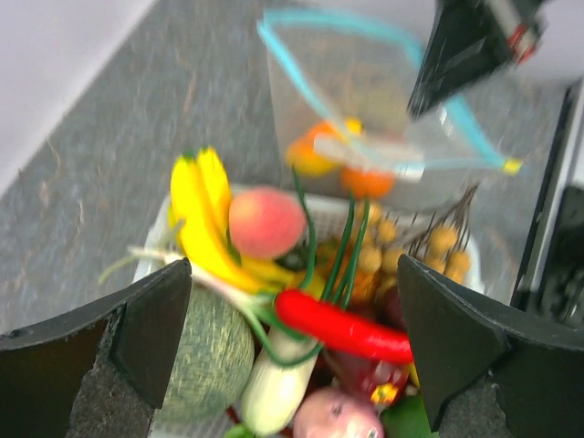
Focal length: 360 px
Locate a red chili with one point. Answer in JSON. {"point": [342, 328]}
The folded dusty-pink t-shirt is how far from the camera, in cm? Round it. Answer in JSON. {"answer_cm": null}
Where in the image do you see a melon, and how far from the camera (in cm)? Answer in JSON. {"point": [205, 342], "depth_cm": 29}
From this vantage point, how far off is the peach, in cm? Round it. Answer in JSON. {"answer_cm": 33}
